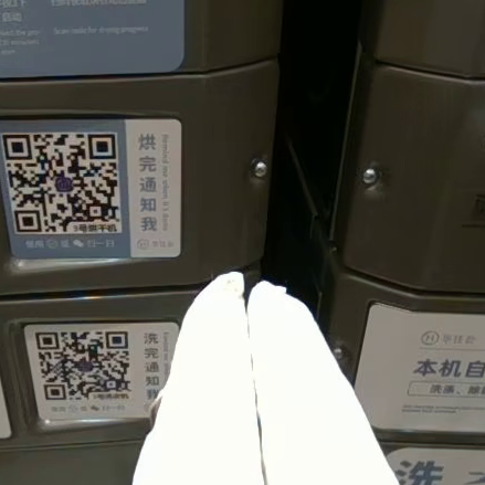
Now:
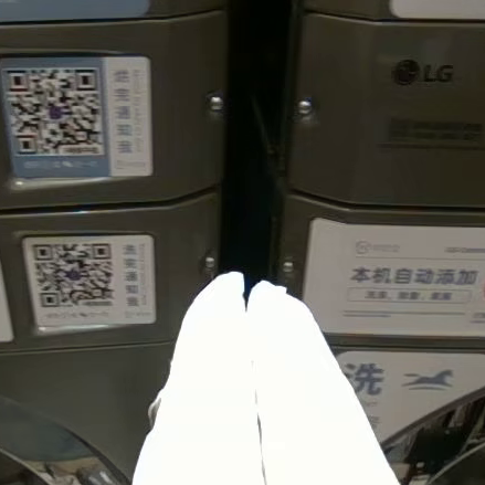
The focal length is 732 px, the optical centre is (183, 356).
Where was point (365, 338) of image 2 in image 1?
[425, 435]
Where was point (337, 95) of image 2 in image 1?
[412, 166]
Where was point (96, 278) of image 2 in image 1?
[111, 369]
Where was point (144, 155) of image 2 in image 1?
[171, 233]
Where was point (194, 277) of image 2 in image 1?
hidden
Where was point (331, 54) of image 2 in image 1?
[409, 117]
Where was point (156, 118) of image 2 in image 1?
[188, 191]
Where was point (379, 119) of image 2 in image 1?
[464, 195]
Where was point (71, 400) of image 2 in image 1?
out of view
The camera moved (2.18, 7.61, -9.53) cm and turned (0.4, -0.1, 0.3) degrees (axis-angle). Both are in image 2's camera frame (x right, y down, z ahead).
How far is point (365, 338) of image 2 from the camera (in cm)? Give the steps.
Same point in image 1: (425, 435)
Lens distortion: small
With the camera's turn undone = (425, 435) rotated by (-0.4, 0.1, -0.3) degrees = (427, 439)
Parallax in y = 439 − 338 = 101 px
Pixels from centre = 439 − 356 = 83 px
Depth = (focal length × move down − pixels from centre × move ahead) ÷ parallax = (732 × 7.61 − 83 × (-9.53)) ÷ 101 = (5570.52 − (-790.99)) ÷ 101 = 6361.51 ÷ 101 = 63.0 cm
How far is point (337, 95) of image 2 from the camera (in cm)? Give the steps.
Same point in image 1: (412, 166)
Lens distortion: small
With the camera's turn undone = (412, 166) rotated by (-0.4, 0.1, -0.3) degrees = (412, 170)
Parallax in x = 412 − 337 = 75 px
Pixels from centre = 412 − 183 = 229 px
Depth = (focal length × move right − pixels from centre × move ahead) ÷ parallax = (732 × 2.18 − 229 × (-9.53)) ÷ 75 = (1595.76 − (-2182.37)) ÷ 75 = 3778.13 ÷ 75 = 50.4 cm
